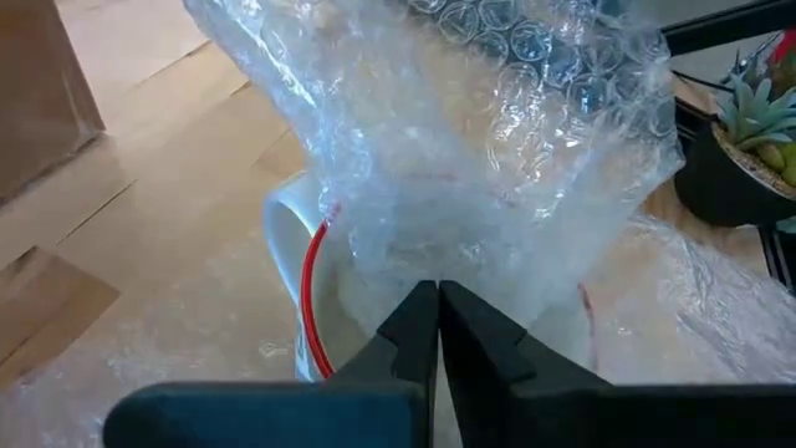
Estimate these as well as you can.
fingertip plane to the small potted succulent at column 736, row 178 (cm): 20
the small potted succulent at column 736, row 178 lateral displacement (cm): right 24
